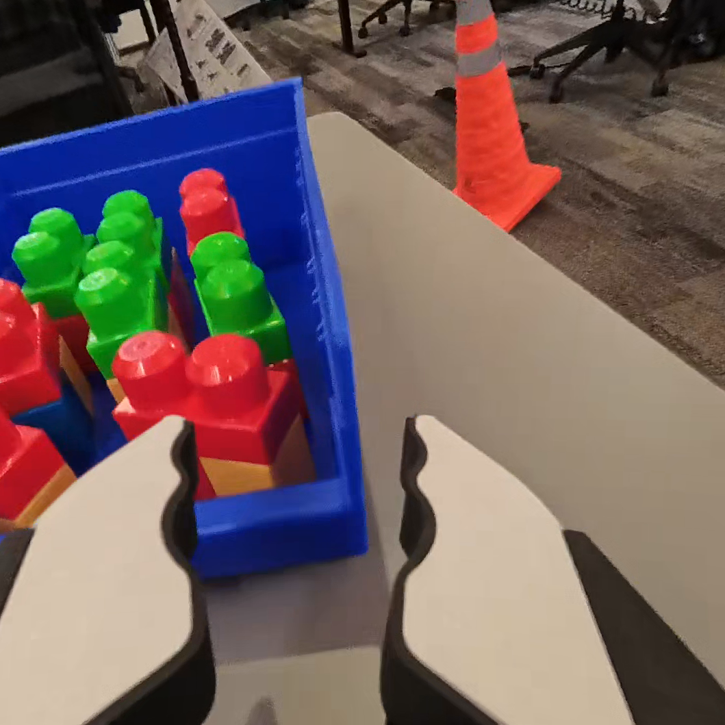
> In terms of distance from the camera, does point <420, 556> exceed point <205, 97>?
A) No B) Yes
A) No
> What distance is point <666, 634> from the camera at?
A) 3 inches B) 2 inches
A) 3 inches
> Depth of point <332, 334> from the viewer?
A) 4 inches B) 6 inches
B) 6 inches
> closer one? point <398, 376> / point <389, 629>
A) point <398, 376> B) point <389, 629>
B) point <389, 629>
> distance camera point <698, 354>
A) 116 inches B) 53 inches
B) 53 inches
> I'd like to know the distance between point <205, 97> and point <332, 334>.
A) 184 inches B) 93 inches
B) 93 inches
